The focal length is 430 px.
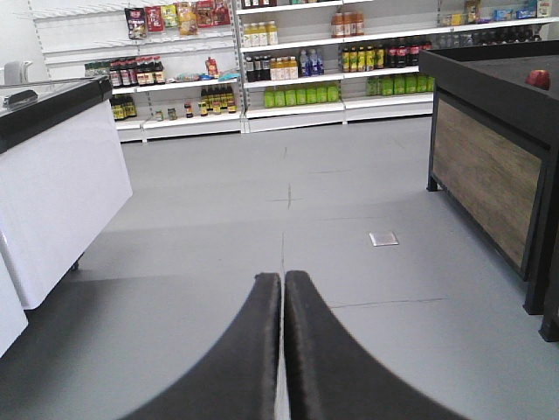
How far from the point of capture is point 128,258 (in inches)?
82.13

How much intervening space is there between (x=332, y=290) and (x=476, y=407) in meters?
0.652

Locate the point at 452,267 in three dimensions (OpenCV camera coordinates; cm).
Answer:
(71.8, 28.9, 177.6)

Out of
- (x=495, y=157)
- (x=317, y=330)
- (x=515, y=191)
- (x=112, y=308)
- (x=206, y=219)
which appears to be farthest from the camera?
(x=206, y=219)

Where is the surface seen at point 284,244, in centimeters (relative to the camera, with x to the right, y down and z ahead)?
(3.4, 23.1, 207.4)

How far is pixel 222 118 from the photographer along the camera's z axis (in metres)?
3.969

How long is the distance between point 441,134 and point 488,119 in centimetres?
56.1

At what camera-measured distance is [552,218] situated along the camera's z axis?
1322mm

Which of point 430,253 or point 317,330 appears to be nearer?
point 317,330

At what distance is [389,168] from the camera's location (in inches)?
112.60

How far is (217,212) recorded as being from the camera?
2.483 metres

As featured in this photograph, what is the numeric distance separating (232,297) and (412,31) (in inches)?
119.74

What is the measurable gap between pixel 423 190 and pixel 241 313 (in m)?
2.549

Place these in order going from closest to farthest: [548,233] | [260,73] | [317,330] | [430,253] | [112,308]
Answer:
[317,330]
[548,233]
[112,308]
[430,253]
[260,73]

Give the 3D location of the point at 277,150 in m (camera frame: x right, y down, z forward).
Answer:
(0.001, -0.362, 3.436)

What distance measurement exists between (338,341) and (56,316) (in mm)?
1920

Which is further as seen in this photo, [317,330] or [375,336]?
[375,336]

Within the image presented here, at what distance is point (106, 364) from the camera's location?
1.463m

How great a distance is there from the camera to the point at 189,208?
8.389ft

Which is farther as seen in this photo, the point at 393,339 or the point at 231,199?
the point at 231,199

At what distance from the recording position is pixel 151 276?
6.310ft

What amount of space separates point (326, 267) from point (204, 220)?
834mm

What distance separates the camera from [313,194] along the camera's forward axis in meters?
2.577
